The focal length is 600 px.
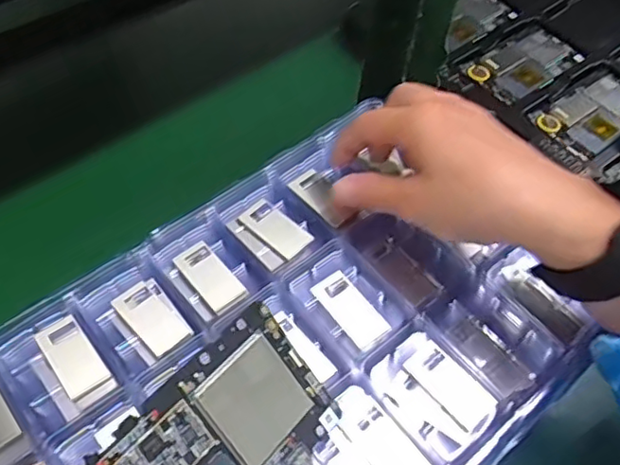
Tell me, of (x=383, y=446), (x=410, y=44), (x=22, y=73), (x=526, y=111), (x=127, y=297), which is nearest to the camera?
(x=383, y=446)

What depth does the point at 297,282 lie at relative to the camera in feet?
1.095

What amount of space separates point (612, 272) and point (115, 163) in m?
0.525

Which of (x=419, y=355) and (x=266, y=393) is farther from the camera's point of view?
(x=419, y=355)

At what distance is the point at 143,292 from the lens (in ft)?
1.069

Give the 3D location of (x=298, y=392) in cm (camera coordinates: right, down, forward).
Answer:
(-0.5, 6.9, 25.9)

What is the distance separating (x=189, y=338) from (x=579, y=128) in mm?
411

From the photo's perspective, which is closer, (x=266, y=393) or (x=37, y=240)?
(x=266, y=393)

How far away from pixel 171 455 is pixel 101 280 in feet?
0.438

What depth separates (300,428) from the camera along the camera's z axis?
0.256 meters

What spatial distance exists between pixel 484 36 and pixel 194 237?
16.08 inches

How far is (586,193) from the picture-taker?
0.912 ft

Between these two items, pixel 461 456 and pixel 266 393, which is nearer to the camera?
pixel 266 393

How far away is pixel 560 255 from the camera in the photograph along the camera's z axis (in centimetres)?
27.7

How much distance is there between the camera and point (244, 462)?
0.776ft

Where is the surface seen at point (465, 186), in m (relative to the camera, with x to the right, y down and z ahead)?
(0.072, -0.022, 0.283)

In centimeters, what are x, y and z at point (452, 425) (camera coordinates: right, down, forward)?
(7.0, 9.5, 29.7)

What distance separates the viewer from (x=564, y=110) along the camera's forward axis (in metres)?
0.561

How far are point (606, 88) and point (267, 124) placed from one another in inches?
12.82

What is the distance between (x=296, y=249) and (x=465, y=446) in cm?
13.6

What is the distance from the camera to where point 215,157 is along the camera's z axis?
0.626m

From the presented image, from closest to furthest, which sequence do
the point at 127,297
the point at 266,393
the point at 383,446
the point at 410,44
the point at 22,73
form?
the point at 266,393
the point at 383,446
the point at 127,297
the point at 410,44
the point at 22,73

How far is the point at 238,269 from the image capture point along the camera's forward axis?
0.340 meters
